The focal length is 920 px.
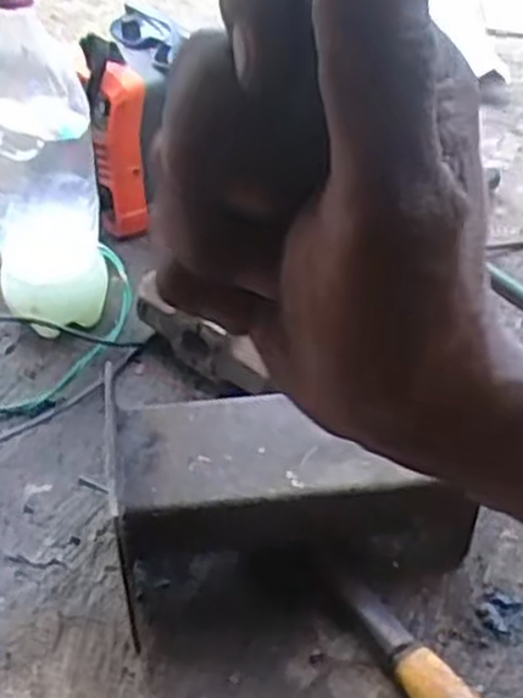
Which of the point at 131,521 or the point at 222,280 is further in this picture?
the point at 131,521

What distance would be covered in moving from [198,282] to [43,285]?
0.570 m

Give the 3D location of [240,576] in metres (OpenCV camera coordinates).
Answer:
(-0.015, 0.163, 0.658)

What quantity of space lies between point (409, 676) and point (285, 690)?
0.082 meters

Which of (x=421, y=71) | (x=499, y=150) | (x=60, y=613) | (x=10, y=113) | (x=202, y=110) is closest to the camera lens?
(x=421, y=71)

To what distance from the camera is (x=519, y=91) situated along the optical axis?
1.253m

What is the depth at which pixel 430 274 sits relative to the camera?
0.195 metres

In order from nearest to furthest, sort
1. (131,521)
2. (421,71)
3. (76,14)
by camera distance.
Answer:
(421,71), (131,521), (76,14)

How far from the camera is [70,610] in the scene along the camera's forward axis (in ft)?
2.021

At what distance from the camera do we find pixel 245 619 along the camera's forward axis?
639mm

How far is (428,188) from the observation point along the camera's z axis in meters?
0.188

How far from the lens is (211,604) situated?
2.115 feet

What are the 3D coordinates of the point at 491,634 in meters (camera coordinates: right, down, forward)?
(0.150, 0.186, 0.595)

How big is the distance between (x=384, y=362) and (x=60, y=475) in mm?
531

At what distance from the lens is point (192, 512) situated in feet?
1.838

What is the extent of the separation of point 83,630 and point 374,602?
193 mm

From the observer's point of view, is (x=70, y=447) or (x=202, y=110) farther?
(x=70, y=447)

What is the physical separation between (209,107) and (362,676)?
1.493 feet

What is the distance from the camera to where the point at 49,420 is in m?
0.739

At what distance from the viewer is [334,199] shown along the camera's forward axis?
191 millimetres

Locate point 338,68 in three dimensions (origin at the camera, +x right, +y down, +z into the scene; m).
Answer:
(0.015, -0.055, 0.183)

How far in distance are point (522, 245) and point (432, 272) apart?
75.6 cm

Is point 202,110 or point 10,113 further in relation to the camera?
point 10,113
